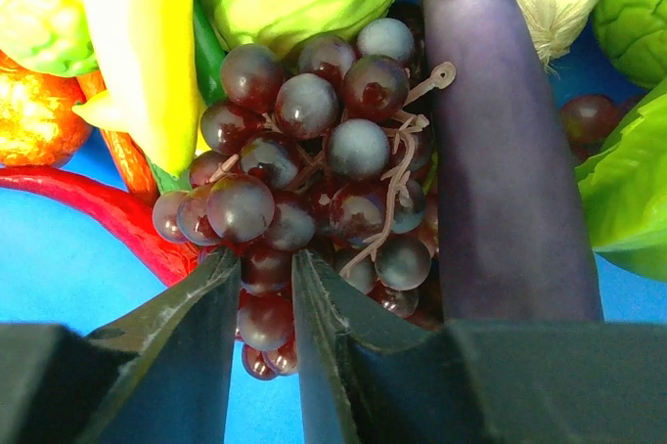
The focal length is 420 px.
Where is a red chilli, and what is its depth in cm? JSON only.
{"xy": [121, 213], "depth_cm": 24.1}
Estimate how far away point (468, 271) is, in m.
0.13
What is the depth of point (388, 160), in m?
0.14
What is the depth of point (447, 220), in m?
0.14
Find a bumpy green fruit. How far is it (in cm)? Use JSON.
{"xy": [643, 9], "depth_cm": 13.4}
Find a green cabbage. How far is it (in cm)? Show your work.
Location: (268, 9)
Edges: (208, 16), (382, 16)
Span in the image = 382 - 208 = 174 px
True span ≈ 6.0 cm
Distance = focal length × true span / span in the image = 420 × 6.0 / 174 = 14.5 cm
